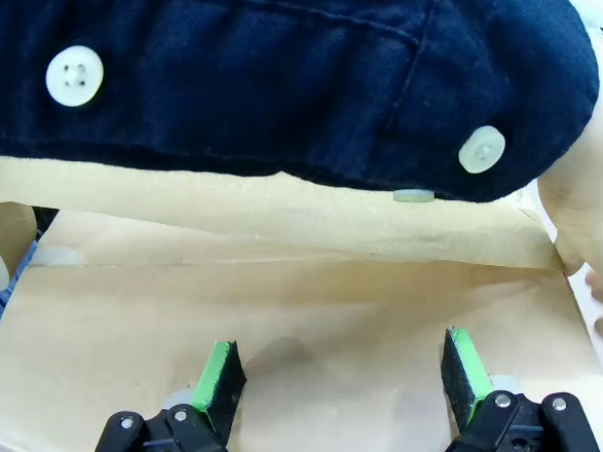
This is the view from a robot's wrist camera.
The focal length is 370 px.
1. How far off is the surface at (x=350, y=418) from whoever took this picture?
5.2 in.
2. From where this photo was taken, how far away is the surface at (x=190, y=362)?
6.5 in.
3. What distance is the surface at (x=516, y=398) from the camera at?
3.3 in.
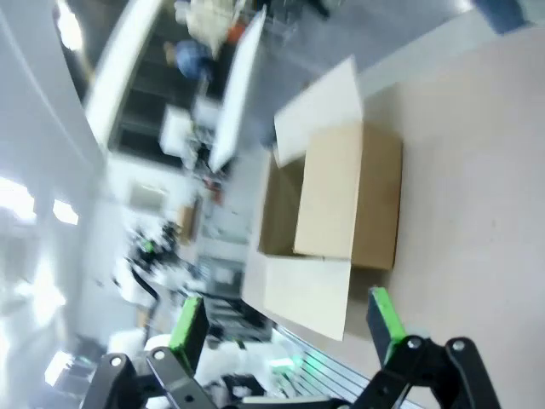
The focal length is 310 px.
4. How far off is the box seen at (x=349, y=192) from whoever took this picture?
19.5 in.
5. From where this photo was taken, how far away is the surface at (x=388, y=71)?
72.3 in.
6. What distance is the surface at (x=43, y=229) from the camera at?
114.4 in.
